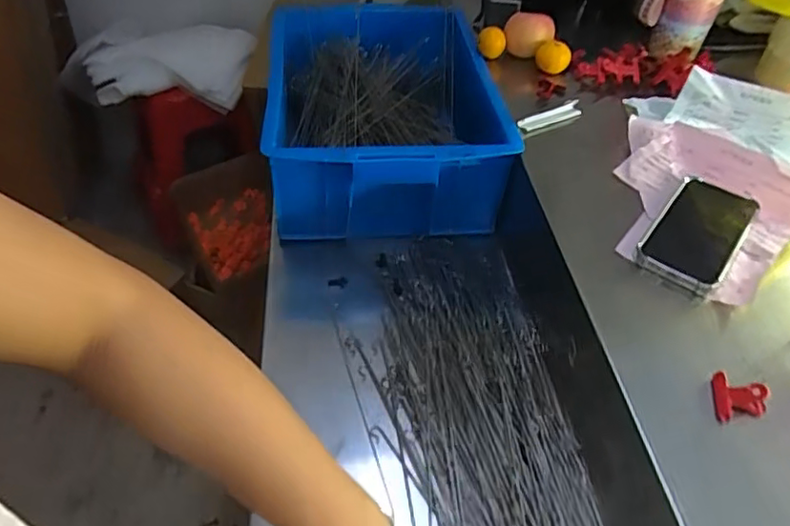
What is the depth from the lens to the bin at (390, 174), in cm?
87.0
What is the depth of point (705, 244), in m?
0.596
